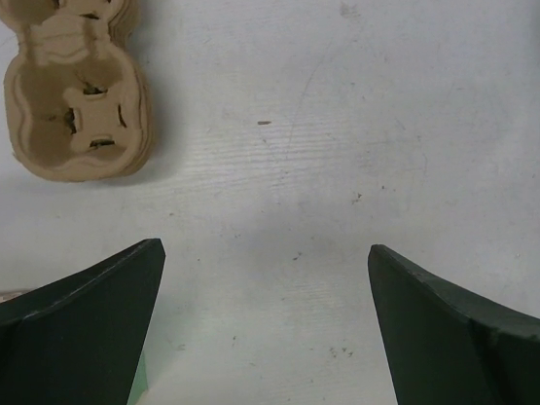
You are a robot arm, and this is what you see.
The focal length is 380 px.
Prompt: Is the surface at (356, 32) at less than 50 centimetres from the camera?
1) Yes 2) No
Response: 1)

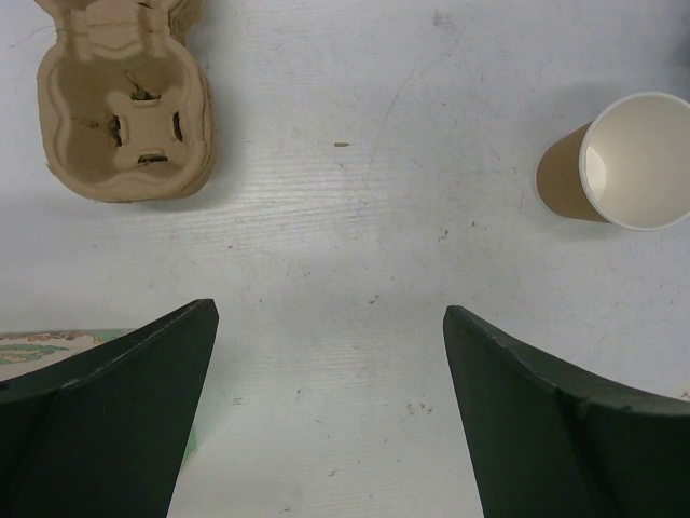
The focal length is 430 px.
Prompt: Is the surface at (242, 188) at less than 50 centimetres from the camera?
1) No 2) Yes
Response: 2)

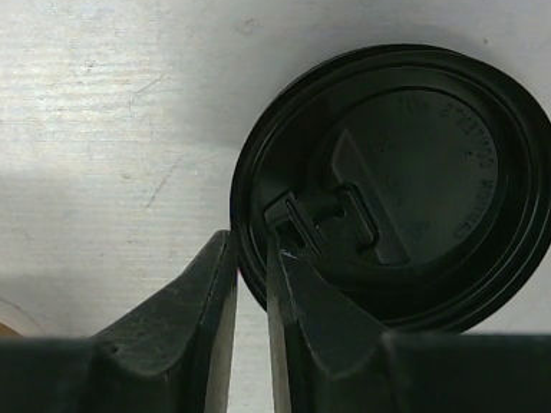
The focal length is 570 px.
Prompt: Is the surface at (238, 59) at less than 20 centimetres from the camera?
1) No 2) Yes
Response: 2)

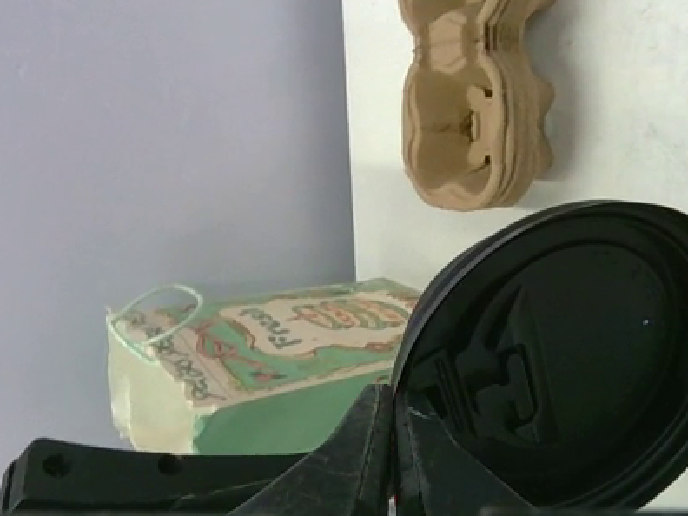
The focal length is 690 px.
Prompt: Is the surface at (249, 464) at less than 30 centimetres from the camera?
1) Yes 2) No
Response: 1)

